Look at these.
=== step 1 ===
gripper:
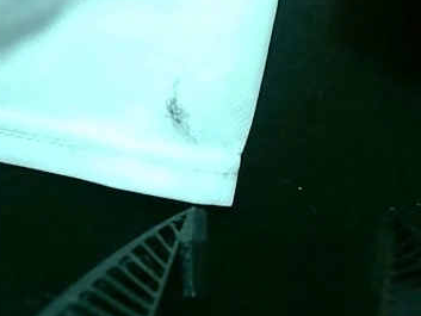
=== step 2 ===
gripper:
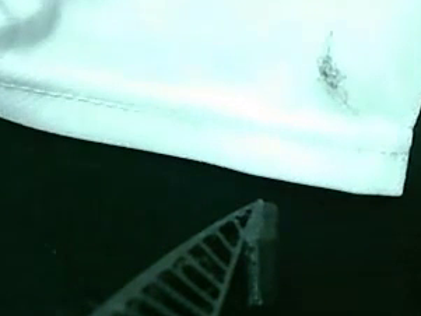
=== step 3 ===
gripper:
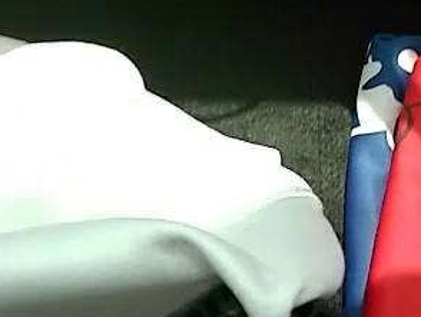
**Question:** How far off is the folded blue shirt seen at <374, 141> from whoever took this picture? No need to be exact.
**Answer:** ~27 cm

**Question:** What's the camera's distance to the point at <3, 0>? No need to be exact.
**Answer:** ~34 cm

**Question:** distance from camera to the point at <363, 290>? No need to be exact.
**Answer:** ~26 cm

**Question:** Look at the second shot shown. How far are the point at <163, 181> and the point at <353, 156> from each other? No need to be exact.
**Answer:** ~5 cm

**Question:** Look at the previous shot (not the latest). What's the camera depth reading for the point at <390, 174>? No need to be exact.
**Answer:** ~16 cm

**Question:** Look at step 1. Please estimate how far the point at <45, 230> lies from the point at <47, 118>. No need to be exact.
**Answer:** ~4 cm

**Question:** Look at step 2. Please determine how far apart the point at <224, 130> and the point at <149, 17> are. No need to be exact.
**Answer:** ~3 cm

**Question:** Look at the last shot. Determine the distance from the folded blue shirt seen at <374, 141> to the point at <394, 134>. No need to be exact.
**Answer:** ~1 cm

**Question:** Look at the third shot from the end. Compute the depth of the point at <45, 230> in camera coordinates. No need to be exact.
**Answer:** ~18 cm

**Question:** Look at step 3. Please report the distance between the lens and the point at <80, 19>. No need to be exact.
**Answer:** ~34 cm

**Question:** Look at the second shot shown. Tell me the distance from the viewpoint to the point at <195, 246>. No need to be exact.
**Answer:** ~12 cm

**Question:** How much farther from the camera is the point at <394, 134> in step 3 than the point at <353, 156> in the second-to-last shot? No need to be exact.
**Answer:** 11 cm

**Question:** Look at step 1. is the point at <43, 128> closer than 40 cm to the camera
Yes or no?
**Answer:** yes

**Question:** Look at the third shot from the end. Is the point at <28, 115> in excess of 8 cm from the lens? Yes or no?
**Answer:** yes

